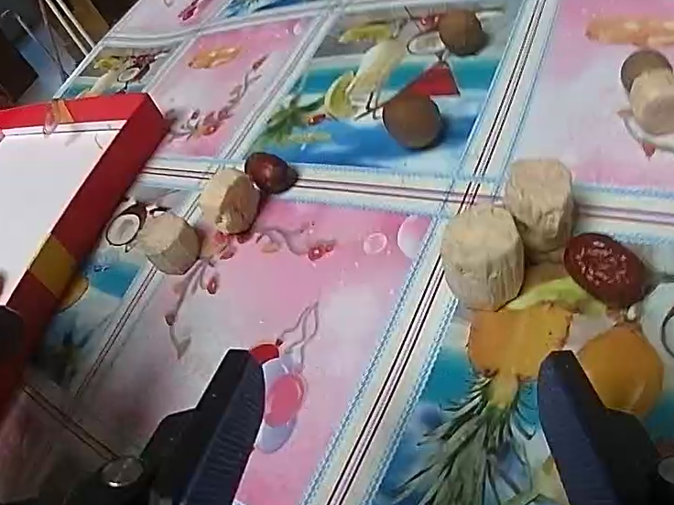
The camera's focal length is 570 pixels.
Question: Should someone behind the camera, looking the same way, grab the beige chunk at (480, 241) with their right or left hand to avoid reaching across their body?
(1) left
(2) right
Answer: 2

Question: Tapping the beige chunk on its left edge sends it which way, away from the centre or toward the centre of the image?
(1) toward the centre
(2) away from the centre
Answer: 2

